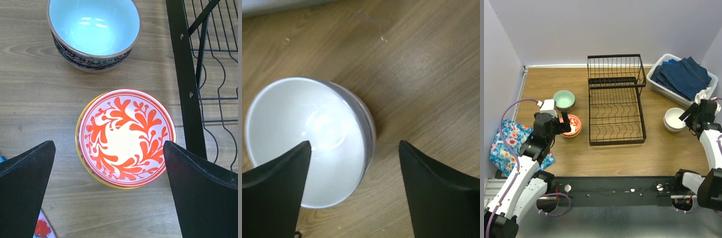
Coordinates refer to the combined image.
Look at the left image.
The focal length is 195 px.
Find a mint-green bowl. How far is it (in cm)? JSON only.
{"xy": [93, 27], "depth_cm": 27.4}
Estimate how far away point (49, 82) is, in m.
0.31
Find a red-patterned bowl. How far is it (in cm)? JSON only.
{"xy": [125, 137], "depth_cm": 27.0}
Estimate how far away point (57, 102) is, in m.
0.30
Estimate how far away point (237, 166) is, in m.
0.32
